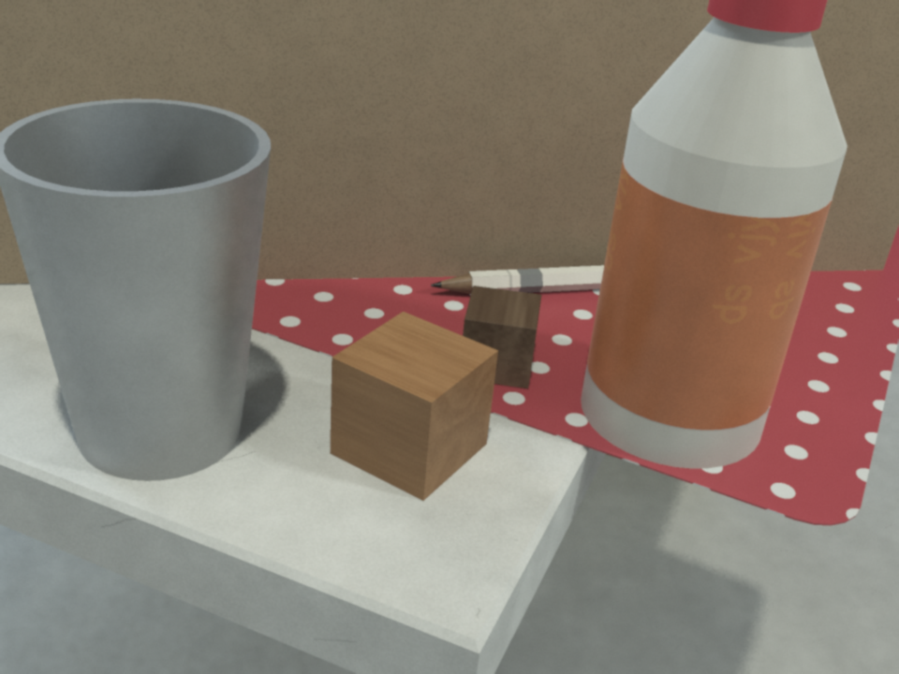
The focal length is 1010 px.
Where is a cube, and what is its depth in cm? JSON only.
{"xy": [505, 329], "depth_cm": 33.4}
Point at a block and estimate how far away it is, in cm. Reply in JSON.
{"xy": [411, 402], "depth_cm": 27.8}
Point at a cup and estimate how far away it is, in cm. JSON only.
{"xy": [142, 271], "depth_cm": 24.6}
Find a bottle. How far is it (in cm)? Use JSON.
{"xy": [714, 238], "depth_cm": 27.4}
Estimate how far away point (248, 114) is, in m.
0.360
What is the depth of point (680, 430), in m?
0.306
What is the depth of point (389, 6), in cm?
34.9
